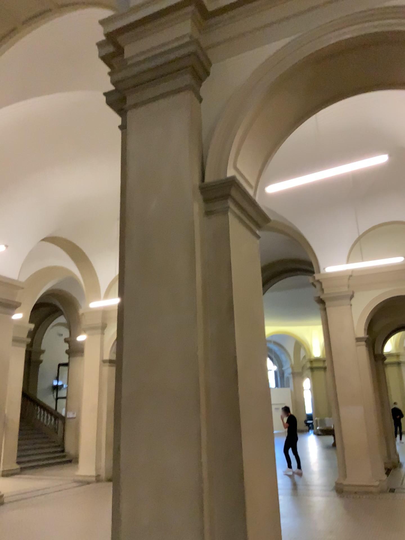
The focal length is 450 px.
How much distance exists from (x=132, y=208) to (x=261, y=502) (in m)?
2.06

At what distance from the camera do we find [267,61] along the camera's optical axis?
3172mm

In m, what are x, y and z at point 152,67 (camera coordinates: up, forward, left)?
(1.49, 3.42, 0.38)

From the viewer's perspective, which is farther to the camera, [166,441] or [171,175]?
[171,175]

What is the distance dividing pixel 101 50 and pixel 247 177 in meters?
1.63

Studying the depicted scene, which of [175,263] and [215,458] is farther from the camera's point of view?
[175,263]

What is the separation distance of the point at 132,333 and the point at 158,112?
5.33 ft

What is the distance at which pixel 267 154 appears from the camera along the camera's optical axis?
3.81 m

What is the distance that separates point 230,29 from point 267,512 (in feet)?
11.0

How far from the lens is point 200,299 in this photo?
9.57ft

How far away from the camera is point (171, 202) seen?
3.04 meters

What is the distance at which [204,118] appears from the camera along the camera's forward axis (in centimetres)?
334

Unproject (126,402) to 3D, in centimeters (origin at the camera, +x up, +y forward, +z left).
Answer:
(-86, 280, 46)

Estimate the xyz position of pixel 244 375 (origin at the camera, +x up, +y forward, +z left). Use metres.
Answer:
(-0.68, 2.75, -0.26)

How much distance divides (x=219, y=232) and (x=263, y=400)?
1.14 metres

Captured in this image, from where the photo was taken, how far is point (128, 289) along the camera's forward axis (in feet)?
10.1

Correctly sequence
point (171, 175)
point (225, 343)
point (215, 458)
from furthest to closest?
point (171, 175) → point (225, 343) → point (215, 458)

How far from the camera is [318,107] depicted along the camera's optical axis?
3617 mm

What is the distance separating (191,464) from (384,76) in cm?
298

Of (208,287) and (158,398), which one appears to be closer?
(158,398)

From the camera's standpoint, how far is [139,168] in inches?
129

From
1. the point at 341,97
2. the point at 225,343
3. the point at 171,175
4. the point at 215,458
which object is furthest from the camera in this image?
the point at 341,97

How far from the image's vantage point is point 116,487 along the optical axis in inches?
106
